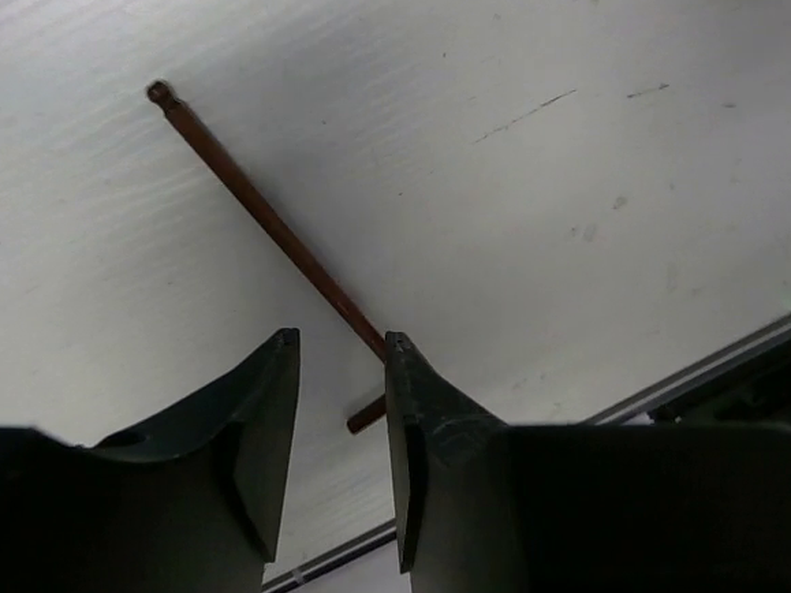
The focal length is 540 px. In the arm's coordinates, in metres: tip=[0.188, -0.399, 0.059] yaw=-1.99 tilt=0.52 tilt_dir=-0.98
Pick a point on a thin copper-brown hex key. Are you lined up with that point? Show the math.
Thin copper-brown hex key: pixel (183, 119)
Spot straight below the gripper: (312, 284)
Gap right in the picture ≈ -0.034 m
Gap up in the picture ≈ 0.056 m
Picture right, in the arm's axes = (cos(yaw), sin(yaw)) = (cos(-1.99), sin(-1.99)) = (-0.407, -0.913)
Picture up, in the arm's axes = (-sin(yaw), cos(yaw)) = (0.913, -0.407)
Move = gap right × picture right + gap up × picture up = -0.034 × (-0.407, -0.913) + 0.056 × (0.913, -0.407) = (0.065, 0.008) m
New position = tip + move = (0.188, -0.399) + (0.065, 0.008) = (0.253, -0.391) m
Length of the move = √(0.065² + 0.008²) = 0.065 m
Lined up (within 0.02 m)? 0.065 ≥ 0.02, so no
